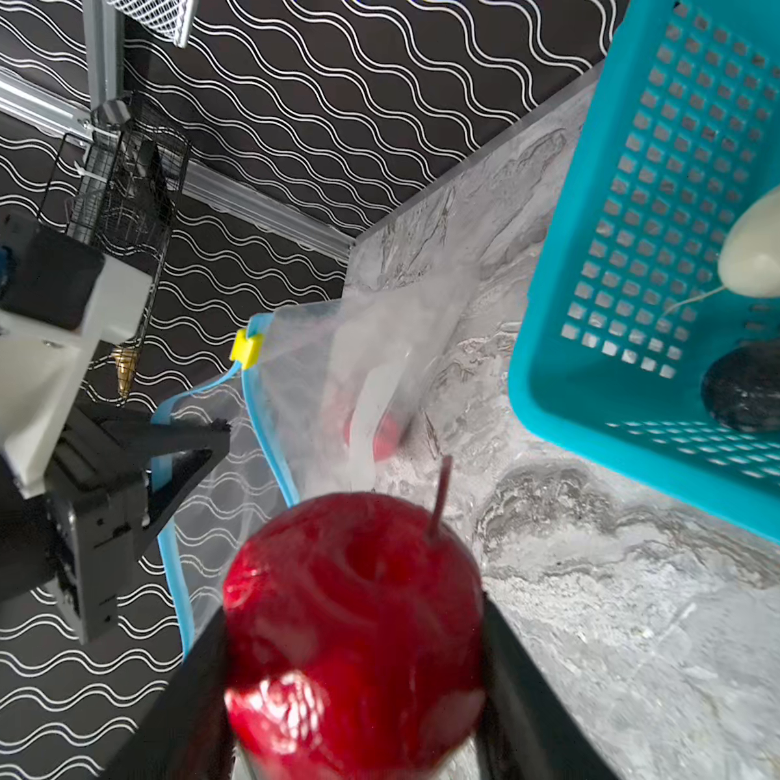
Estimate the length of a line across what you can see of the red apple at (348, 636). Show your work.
Actual span: about 4.5 cm
Opposite edges: (229, 639), (480, 634)
Span in pixels = sqrt((480 - 229)^2 + (639 - 634)^2) = 251 px
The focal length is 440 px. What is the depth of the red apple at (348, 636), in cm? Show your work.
Depth = focal length * actual span / span in pixels = 440 * 4.5 / 251 = 7.9 cm
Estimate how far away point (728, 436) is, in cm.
20.5
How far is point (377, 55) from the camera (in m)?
0.449
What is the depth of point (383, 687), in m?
0.069
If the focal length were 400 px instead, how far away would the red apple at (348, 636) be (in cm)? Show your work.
Depth = focal length * actual span / span in pixels = 400 * 4.5 / 251 = 7.2 cm
